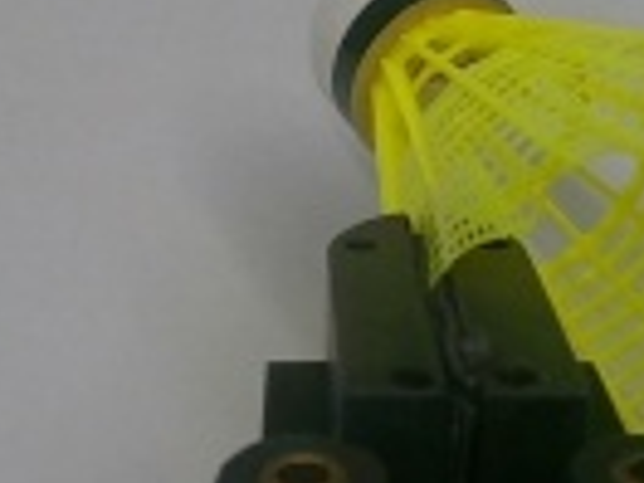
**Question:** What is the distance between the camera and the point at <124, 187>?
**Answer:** Depth: 176 mm.

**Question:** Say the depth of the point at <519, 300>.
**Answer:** The depth is 91 mm.

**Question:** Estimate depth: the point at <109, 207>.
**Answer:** 174 mm or so.

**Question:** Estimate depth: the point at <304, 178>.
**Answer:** I'd say 176 mm.

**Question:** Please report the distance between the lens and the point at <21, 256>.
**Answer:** The depth is 168 mm.

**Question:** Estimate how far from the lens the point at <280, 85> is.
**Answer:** The point at <280, 85> sits about 189 mm away.

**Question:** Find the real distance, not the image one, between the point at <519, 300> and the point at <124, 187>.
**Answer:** Looks like 99 mm.

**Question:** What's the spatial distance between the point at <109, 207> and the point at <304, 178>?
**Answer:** It comes to 32 mm.

